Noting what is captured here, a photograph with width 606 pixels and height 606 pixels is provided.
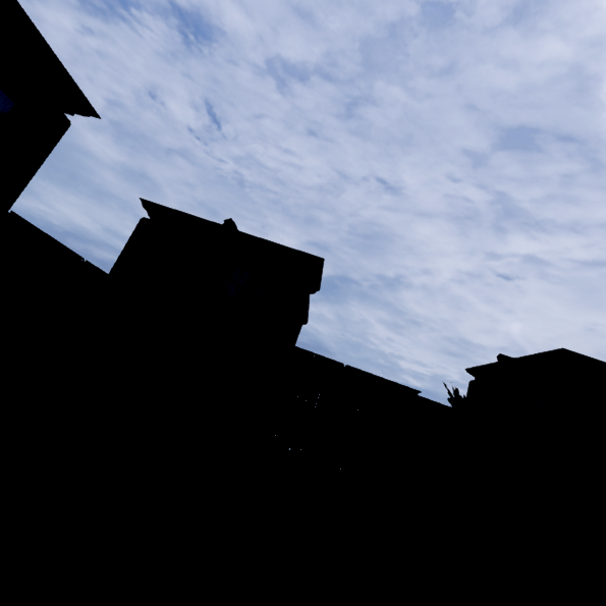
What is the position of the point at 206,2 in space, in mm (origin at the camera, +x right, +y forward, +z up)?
(-23677, 78013, 73363)

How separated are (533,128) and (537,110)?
402 centimetres

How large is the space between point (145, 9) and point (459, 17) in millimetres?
75348

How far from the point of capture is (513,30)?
75.3m

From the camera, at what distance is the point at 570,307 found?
79.4 meters

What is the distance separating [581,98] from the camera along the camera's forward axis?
7475cm

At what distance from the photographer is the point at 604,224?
76.6 metres

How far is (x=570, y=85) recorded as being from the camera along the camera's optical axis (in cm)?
7486

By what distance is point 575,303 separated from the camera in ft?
259

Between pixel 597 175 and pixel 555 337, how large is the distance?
38991mm

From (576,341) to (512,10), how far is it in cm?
7811

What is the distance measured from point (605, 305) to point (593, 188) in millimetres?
27361

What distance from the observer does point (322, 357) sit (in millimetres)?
16611

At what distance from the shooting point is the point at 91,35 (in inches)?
2972

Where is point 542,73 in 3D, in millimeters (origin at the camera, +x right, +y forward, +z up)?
(56026, 76108, 53728)

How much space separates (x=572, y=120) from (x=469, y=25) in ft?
109

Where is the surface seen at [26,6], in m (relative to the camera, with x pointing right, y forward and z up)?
(-61.39, 70.57, 65.88)

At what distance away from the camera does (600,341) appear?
76231 millimetres
